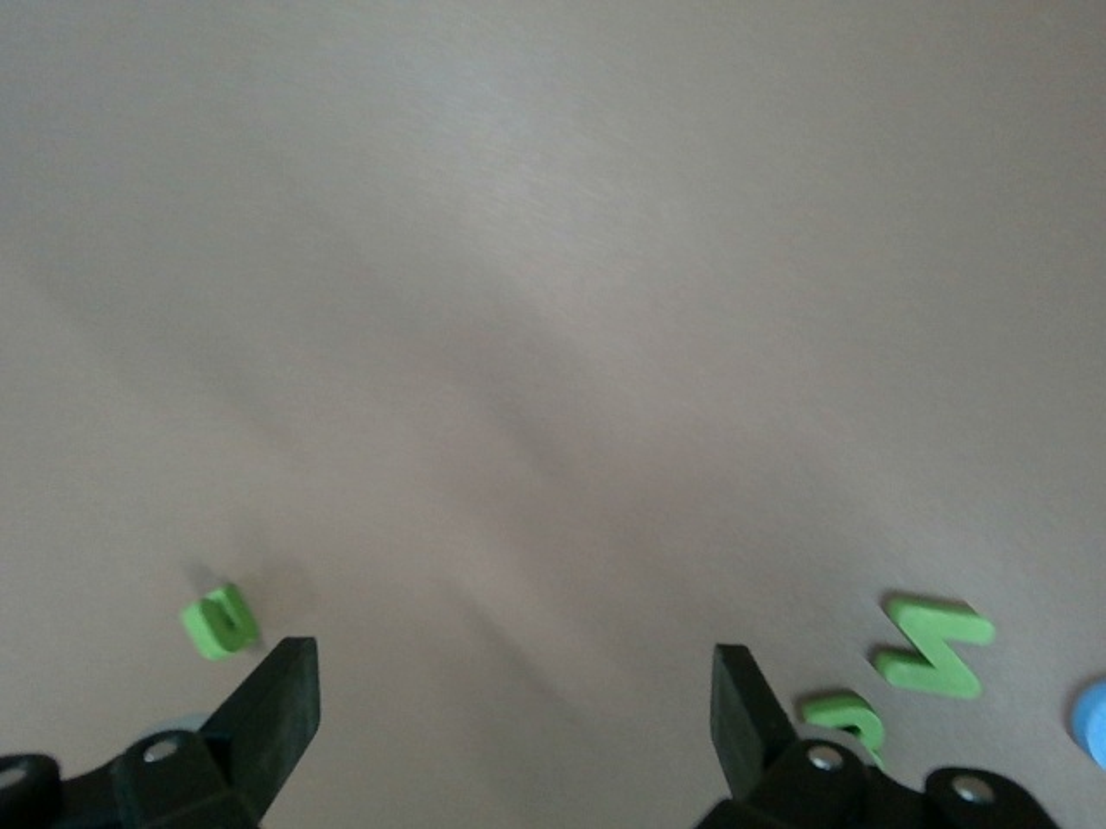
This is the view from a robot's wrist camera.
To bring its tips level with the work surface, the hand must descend 8.2 cm.
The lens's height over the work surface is 23.5 cm.
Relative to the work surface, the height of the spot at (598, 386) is 0.0 cm.
